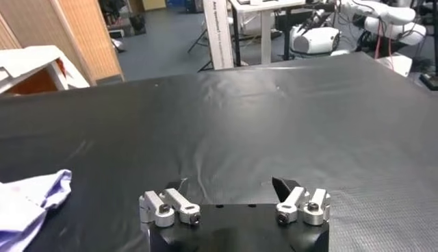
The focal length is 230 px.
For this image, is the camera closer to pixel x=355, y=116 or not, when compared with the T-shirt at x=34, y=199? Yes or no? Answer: No
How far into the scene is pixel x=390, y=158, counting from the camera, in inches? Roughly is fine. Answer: 11in
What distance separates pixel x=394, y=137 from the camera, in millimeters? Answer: 316mm
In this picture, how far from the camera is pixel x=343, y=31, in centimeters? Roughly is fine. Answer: 302cm
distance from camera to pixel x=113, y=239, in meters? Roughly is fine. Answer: 0.25m
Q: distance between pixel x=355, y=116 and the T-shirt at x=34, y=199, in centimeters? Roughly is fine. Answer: 47cm
